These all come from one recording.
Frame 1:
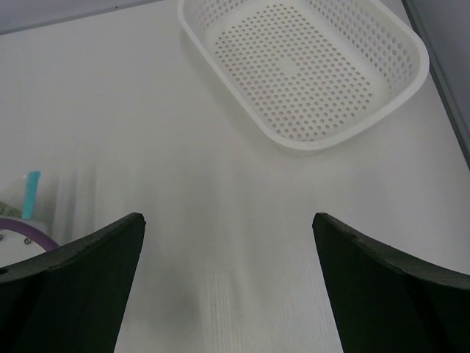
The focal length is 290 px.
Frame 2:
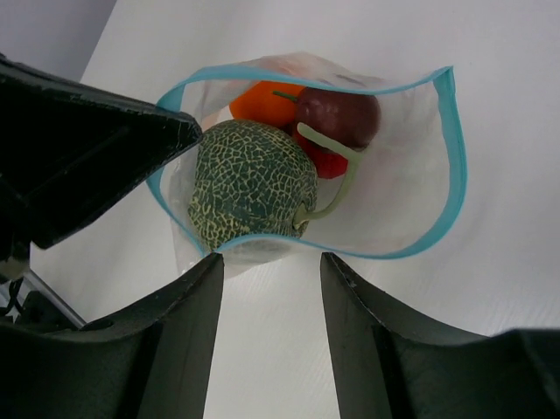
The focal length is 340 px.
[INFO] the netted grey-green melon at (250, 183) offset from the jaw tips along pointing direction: 81 millimetres
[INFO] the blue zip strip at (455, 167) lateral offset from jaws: right: 174 millimetres
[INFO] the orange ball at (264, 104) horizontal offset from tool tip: left: 9 millimetres
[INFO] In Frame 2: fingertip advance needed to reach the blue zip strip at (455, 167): 164 millimetres
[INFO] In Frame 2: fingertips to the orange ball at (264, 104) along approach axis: 163 millimetres
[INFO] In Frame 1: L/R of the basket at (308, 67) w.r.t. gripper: right
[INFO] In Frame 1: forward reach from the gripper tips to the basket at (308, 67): 360 millimetres
